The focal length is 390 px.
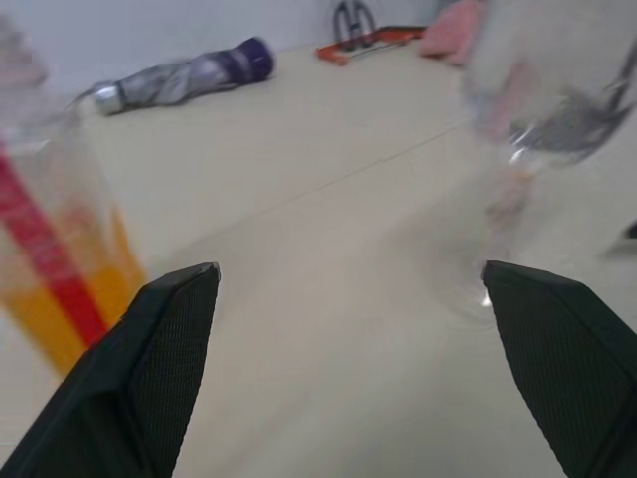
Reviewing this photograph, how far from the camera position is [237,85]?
0.53m

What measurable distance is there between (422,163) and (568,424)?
12.38 inches

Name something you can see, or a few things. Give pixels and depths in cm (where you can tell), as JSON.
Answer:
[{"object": "blurred glass", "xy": [518, 149]}, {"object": "bottle", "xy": [50, 269], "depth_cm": 11.9}]

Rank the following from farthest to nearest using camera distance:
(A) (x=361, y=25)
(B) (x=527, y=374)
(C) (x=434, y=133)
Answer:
(A) (x=361, y=25) > (C) (x=434, y=133) > (B) (x=527, y=374)

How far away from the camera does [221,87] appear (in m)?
0.52

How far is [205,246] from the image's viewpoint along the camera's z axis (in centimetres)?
27.5

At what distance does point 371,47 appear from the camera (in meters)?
0.70

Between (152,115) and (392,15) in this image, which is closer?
(152,115)

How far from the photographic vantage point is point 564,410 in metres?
0.07

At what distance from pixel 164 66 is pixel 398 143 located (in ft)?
1.01

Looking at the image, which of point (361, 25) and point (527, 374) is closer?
point (527, 374)

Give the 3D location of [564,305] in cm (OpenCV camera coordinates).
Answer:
(4.5, 1.1, 7.2)

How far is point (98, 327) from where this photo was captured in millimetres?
135

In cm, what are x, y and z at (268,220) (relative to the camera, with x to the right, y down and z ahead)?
(-3.8, -1.6, 29.7)

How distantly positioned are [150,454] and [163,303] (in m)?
0.03

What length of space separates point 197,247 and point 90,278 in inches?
5.79

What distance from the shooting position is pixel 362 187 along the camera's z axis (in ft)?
1.09

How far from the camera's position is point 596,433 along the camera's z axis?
6.3cm
